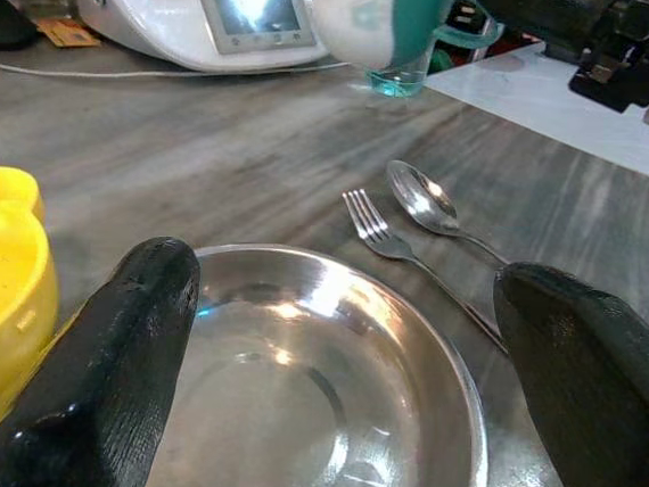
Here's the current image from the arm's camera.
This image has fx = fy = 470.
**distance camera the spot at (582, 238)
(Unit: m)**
0.360 metres.

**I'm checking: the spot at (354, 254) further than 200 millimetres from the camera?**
Yes

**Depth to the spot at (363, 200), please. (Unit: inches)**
About 13.2 inches.

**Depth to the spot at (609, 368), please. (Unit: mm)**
Depth: 66 millimetres.

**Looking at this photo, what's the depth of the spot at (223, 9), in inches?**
18.4 inches, roughly.

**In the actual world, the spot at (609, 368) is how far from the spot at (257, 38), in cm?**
Looks like 49.4 centimetres.

